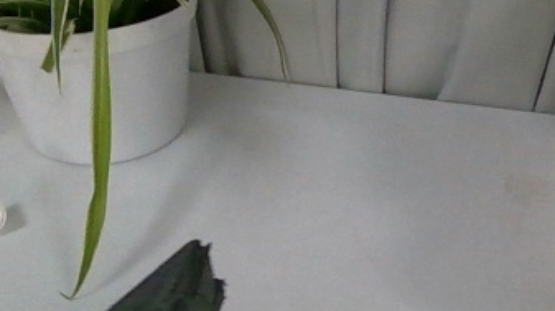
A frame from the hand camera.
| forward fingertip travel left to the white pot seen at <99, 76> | 12.0 in |
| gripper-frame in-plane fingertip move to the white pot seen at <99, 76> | 6.9 in to the left, 4.0 in down |
